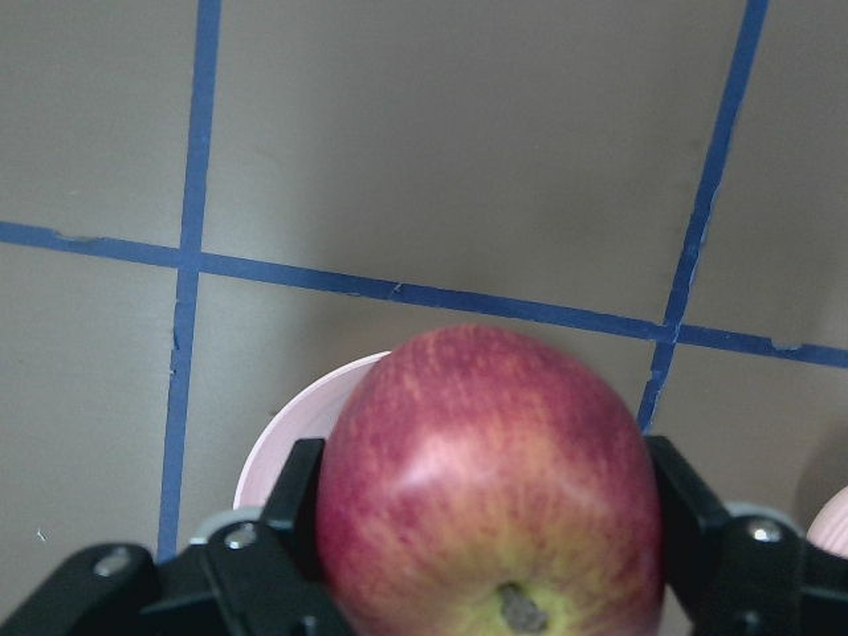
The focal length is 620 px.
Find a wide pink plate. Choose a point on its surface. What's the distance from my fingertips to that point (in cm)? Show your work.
Where the fingertips would meet: pixel (479, 466), depth: about 15.9 cm
Wide pink plate: pixel (310, 416), depth: about 29.5 cm
Forward = object depth - fingertip depth = 29.5 - 15.9 = 13.6 cm
Right of the fingertips: about -7.1 cm
Down from the fingertips: about 0.9 cm
Total distance = sqrt(forward^2 + right^2 + down^2) = sqrt(13.6^2 + (-7.1)^2 + 0.9^2) = 15.4 cm
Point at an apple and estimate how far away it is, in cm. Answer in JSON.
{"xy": [486, 504], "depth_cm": 11.1}
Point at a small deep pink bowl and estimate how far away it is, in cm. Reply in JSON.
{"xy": [828, 529], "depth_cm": 33.3}
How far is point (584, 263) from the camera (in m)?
0.303
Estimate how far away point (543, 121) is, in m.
0.286
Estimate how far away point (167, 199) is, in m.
0.289
